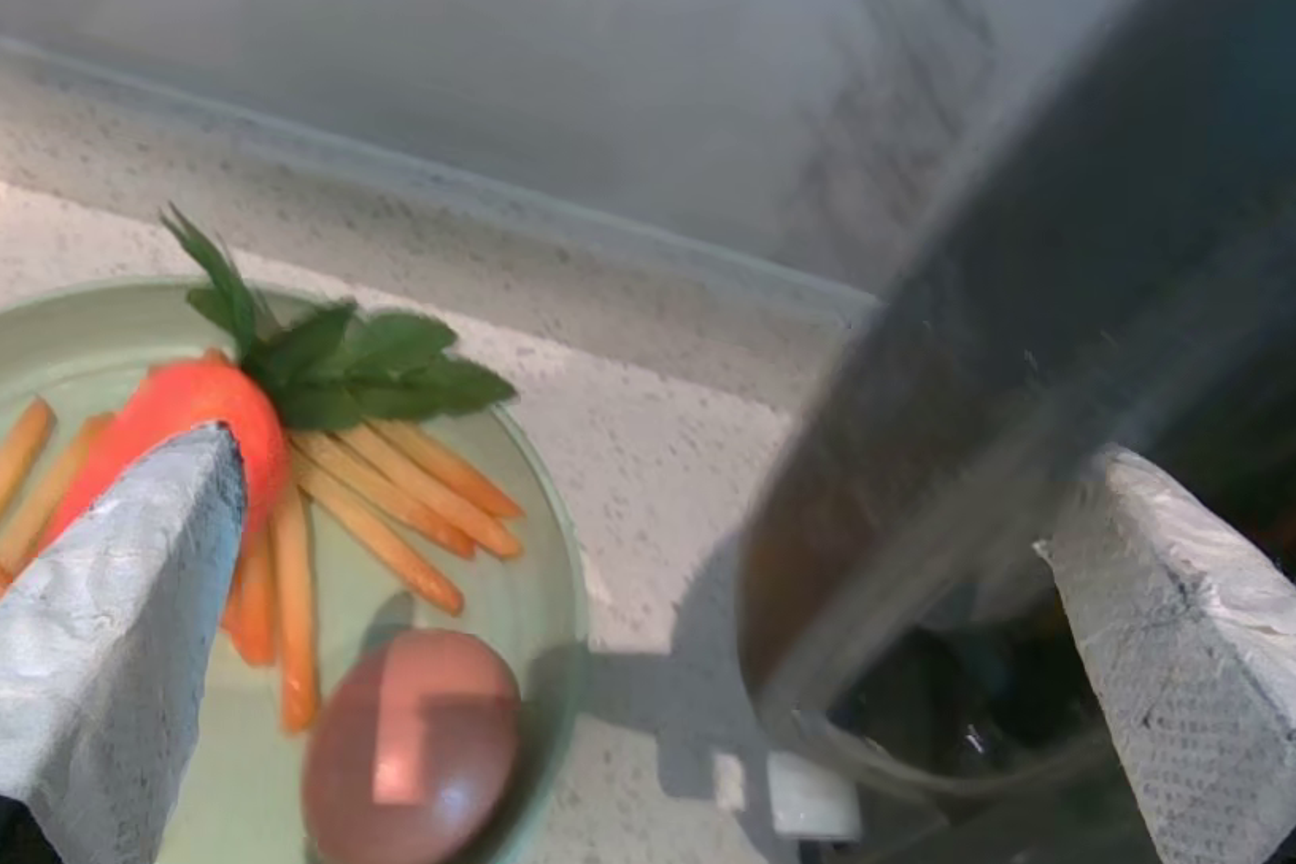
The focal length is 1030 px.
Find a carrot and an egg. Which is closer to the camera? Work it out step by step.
Carrot: pixel (388, 496), depth ≈ 28.9 cm
Egg: pixel (415, 729), depth ≈ 22.5 cm
Depths: 22.5 < 28.9
Closer: egg
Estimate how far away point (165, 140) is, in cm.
31.7
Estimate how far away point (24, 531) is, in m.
0.27
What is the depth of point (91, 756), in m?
0.08
